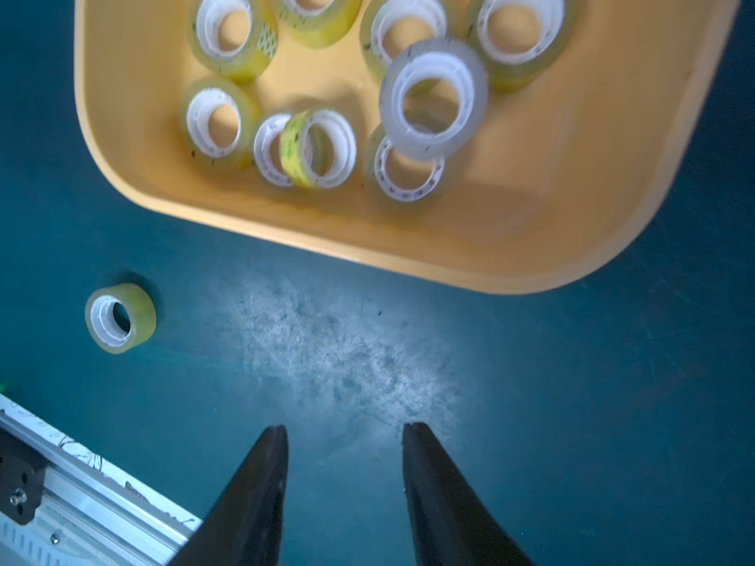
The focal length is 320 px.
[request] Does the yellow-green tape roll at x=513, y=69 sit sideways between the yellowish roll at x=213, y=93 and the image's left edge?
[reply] No
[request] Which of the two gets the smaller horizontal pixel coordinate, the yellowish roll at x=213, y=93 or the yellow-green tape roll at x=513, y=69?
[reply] The yellowish roll
